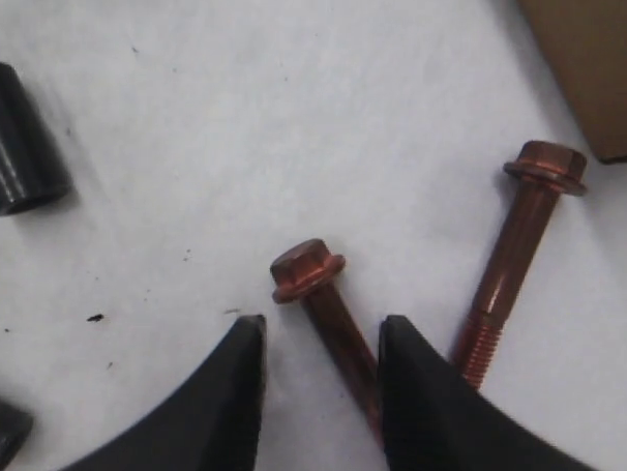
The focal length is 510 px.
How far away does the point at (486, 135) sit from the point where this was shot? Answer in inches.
5.3
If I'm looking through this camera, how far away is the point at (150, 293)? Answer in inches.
5.3
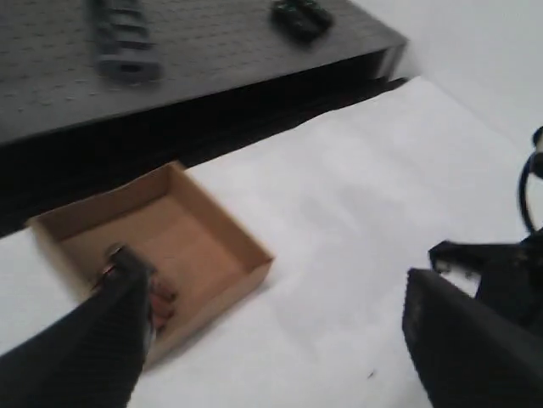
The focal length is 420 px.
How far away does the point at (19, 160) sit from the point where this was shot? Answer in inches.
16.5
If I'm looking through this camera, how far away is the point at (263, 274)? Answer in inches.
15.6
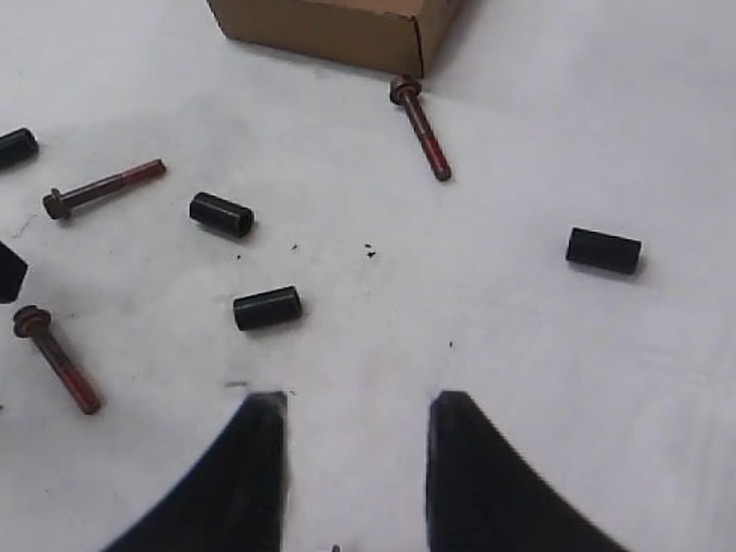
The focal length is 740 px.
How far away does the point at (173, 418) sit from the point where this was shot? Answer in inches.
15.3
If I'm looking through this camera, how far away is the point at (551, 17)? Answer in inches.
18.5
